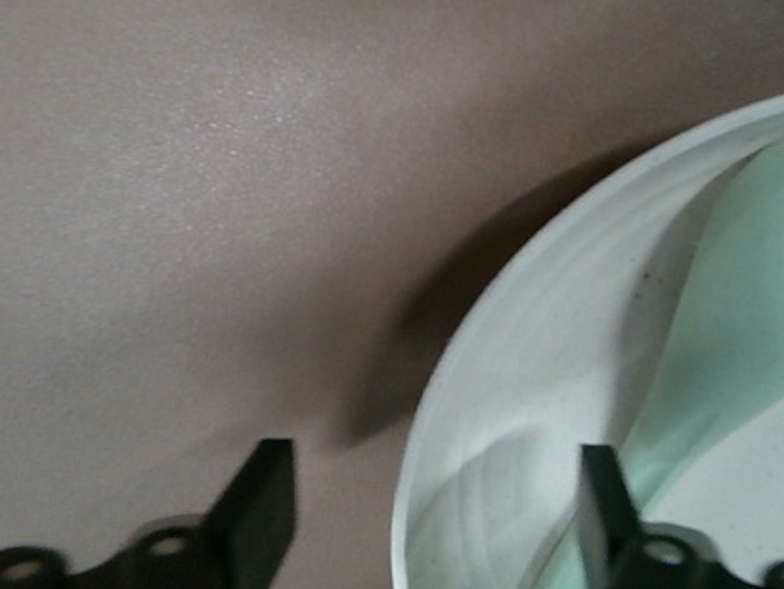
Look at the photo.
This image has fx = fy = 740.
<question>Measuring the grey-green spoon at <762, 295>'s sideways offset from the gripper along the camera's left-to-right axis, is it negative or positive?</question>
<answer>Positive.</answer>
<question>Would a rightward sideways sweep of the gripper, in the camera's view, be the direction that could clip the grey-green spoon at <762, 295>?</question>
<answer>Yes.</answer>
